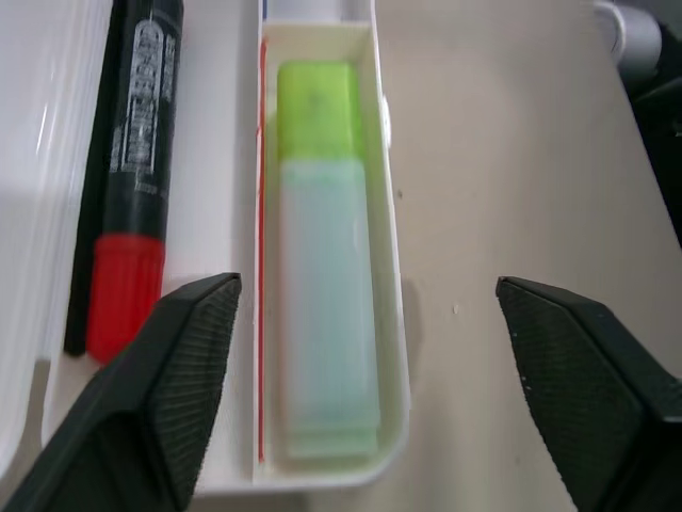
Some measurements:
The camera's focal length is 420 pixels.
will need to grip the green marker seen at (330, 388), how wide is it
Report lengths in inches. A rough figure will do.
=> 1
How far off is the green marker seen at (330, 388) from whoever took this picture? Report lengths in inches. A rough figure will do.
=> 4
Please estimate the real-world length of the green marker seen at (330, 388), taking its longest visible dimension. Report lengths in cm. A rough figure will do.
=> 12
